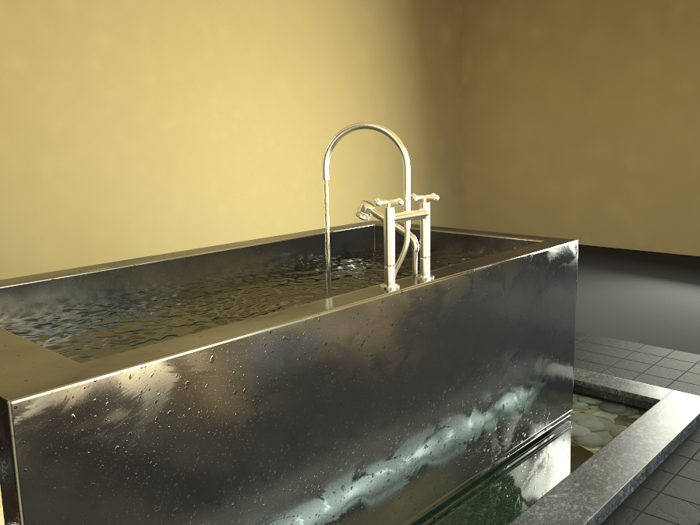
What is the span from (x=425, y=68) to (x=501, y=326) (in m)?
5.40

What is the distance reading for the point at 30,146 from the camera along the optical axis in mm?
4406

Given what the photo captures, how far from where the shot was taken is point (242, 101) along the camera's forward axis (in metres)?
5.57

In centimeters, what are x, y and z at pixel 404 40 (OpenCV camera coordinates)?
(56, -225, 694)

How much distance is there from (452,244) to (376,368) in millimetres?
1235

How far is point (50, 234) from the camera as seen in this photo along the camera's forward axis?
4.56 meters

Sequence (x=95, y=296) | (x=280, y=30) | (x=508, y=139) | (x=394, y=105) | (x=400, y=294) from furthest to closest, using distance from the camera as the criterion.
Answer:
(x=508, y=139) → (x=394, y=105) → (x=280, y=30) → (x=95, y=296) → (x=400, y=294)

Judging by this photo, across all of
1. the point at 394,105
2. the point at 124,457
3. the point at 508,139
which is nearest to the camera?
the point at 124,457

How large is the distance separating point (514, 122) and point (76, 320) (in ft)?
20.0

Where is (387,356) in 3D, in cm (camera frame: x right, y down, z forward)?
(10, 26, 189)

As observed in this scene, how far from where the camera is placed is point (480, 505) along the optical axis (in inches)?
86.2

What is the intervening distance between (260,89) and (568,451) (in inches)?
161

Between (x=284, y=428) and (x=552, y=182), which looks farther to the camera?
(x=552, y=182)

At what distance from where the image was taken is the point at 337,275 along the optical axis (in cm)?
269

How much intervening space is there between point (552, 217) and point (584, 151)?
76 centimetres

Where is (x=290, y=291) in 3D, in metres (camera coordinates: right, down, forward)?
(-0.21, 0.10, 2.43)

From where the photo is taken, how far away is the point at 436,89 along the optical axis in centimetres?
740

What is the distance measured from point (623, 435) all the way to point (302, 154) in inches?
165

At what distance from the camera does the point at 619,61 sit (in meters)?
6.50

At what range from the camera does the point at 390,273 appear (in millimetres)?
1919

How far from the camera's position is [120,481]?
4.38ft

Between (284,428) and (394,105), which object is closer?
(284,428)

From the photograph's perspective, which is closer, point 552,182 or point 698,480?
point 698,480
